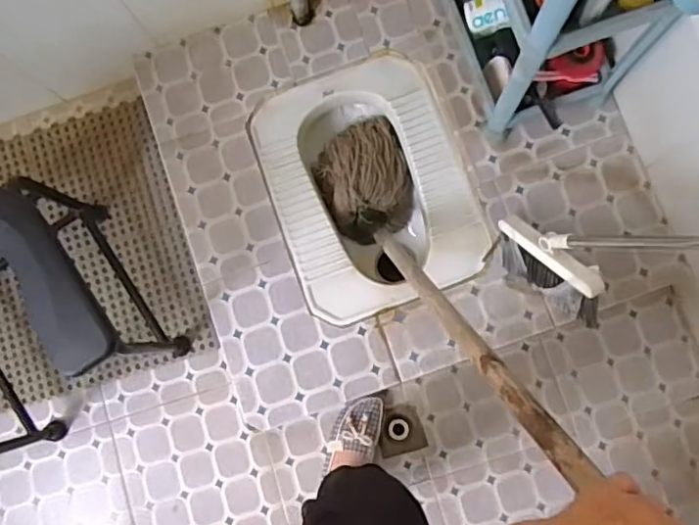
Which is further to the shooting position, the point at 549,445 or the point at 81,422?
the point at 81,422

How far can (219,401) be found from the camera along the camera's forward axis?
1.258 m

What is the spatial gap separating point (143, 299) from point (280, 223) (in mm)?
350

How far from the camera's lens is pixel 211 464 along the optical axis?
1.248 m

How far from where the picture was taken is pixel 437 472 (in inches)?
47.49

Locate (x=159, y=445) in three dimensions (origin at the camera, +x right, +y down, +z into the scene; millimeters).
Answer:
(-396, 379, 1257)

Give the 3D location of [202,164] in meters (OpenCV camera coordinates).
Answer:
(-0.299, -0.199, 1.226)

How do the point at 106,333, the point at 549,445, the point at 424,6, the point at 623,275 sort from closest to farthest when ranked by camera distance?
the point at 549,445, the point at 106,333, the point at 623,275, the point at 424,6

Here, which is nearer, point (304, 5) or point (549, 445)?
point (549, 445)

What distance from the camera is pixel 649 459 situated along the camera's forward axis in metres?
1.172

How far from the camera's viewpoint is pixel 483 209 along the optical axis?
117.7 centimetres

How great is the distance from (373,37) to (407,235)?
1.361 ft

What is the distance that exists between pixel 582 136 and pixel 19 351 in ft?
4.132

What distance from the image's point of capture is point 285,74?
124.5 centimetres

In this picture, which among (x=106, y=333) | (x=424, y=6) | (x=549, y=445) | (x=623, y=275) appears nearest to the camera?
(x=549, y=445)

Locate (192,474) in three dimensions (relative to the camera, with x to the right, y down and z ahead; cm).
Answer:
(-32.4, 43.7, 124.7)

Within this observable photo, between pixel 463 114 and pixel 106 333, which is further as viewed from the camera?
pixel 463 114

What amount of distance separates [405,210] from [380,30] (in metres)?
0.374

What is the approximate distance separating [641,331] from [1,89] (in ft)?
4.566

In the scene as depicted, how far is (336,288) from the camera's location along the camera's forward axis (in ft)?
3.816

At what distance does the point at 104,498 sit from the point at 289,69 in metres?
0.963

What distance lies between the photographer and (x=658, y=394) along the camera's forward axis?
1.185 metres

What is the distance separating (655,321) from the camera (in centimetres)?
119.8
